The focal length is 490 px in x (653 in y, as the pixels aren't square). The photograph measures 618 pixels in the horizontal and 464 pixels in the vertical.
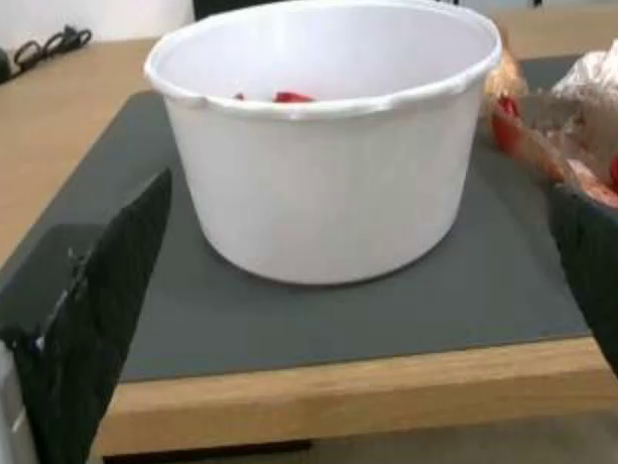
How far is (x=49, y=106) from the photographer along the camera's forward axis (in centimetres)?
61.3

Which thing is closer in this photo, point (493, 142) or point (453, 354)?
point (453, 354)

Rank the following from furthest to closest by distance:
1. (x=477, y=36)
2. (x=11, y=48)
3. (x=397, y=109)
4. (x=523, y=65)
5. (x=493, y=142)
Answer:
(x=11, y=48) > (x=523, y=65) > (x=493, y=142) > (x=477, y=36) > (x=397, y=109)

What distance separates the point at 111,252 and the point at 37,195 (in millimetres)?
387

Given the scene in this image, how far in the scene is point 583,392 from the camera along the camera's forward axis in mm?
247

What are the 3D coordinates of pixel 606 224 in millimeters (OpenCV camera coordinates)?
(62, -1, 101)

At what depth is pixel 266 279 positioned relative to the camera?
315mm

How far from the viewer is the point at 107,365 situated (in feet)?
0.321

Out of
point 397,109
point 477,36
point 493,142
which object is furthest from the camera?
point 493,142

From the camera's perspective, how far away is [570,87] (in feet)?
1.547

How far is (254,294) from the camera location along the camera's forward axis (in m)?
0.306

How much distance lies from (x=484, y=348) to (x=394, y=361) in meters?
0.048

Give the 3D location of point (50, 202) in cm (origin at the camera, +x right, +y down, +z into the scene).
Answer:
(-21.5, -1.9, 41.3)

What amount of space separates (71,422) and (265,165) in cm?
19.4

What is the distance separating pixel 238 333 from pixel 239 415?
0.041 metres

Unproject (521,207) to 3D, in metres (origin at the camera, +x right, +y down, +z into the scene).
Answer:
(0.156, -0.014, 0.356)

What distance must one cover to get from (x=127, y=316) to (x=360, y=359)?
172mm

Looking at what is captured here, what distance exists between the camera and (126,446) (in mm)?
255

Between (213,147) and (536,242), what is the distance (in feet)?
0.704

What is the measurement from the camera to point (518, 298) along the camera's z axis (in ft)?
0.937

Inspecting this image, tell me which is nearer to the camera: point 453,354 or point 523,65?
point 453,354

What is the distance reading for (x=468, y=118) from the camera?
0.931 ft
